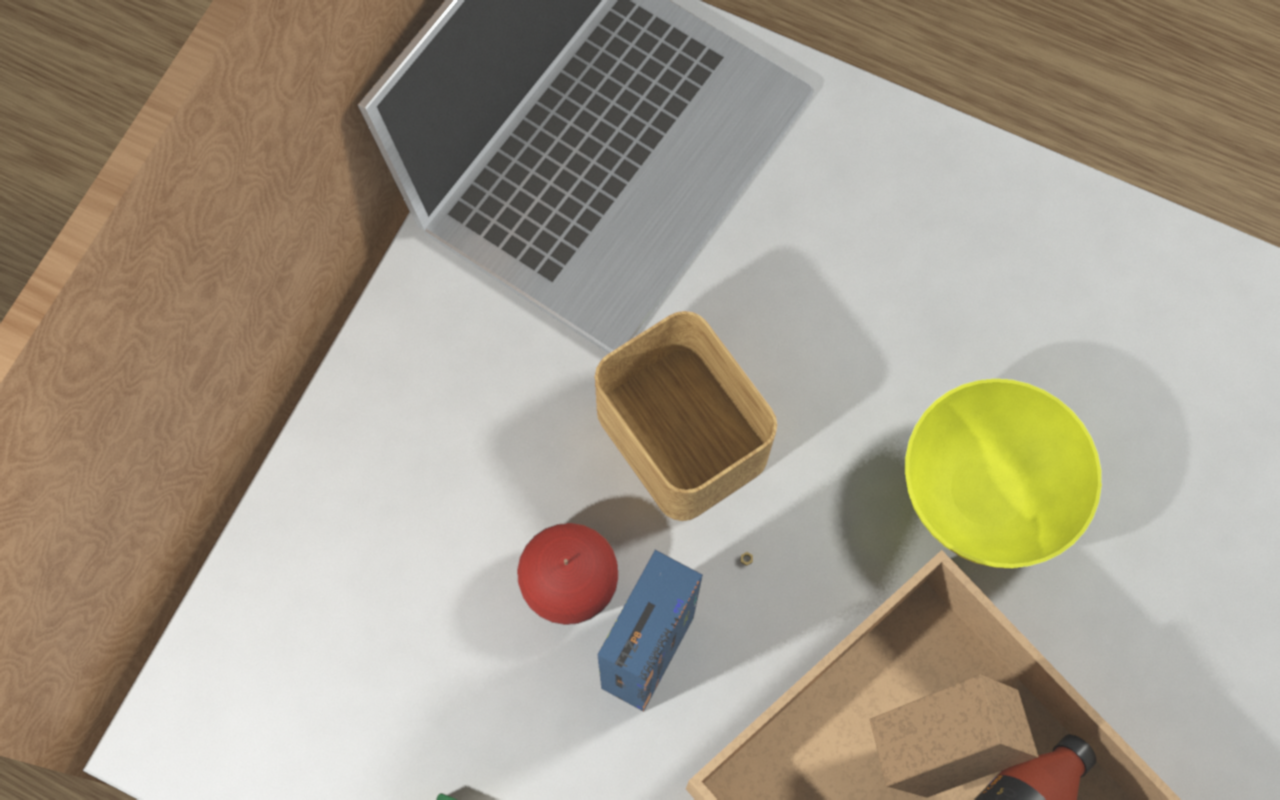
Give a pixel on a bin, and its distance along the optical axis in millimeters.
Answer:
(684, 415), 1332 millimeters

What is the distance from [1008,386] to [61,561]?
0.728 metres

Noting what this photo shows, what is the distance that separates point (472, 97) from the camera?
4.355ft

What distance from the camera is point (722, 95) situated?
141.6cm

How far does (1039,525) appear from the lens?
129.5cm

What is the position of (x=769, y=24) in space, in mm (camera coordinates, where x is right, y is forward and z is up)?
(180, 2223, 521)

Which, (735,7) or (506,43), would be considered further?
(735,7)

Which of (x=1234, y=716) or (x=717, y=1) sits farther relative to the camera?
(x=717, y=1)

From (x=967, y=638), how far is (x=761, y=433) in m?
0.231

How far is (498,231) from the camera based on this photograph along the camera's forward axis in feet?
4.503

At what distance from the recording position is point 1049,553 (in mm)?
1251

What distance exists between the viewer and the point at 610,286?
4.457 feet

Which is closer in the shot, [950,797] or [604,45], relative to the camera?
[950,797]

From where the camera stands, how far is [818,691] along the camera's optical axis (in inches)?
49.67

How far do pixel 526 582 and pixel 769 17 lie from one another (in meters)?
1.230

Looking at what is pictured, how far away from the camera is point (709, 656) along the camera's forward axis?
1273 mm

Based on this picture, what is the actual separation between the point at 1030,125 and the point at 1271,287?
848 millimetres

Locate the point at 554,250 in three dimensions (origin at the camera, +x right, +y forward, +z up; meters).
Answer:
(-0.073, 1.367, 0.128)
